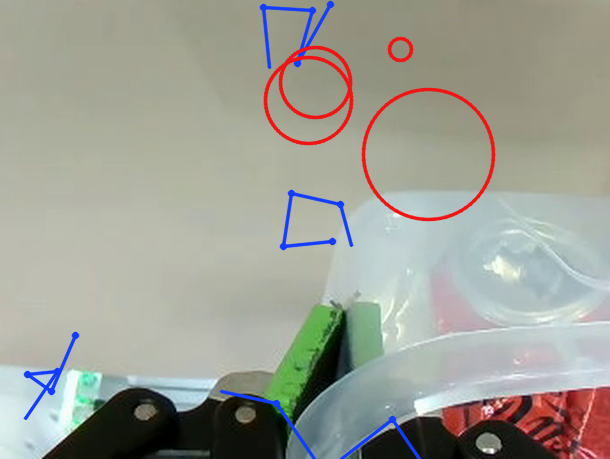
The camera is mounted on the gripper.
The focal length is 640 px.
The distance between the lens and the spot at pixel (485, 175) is 35.9 centimeters.
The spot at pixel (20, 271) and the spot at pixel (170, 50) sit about 18.4 centimeters from each other.
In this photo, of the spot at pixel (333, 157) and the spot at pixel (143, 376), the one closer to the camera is the spot at pixel (333, 157).
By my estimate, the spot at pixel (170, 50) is 30.0 centimeters from the camera.
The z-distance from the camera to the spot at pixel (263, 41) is 30.1 centimeters.
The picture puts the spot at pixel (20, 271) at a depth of 38.3 centimeters.
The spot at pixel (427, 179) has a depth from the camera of 35.9 centimeters.
